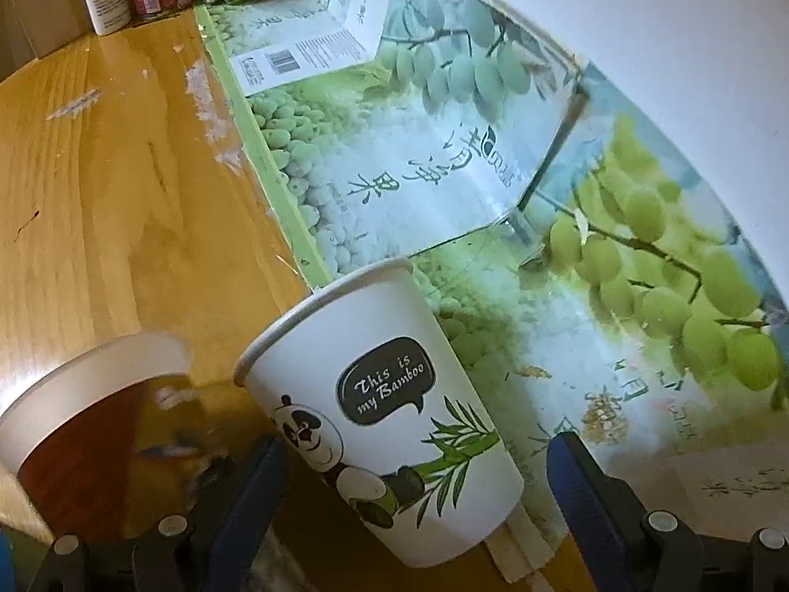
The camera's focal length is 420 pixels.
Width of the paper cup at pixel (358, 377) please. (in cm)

My estimate is 5.3 cm.

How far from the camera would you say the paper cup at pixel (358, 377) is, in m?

Looks like 0.107 m.

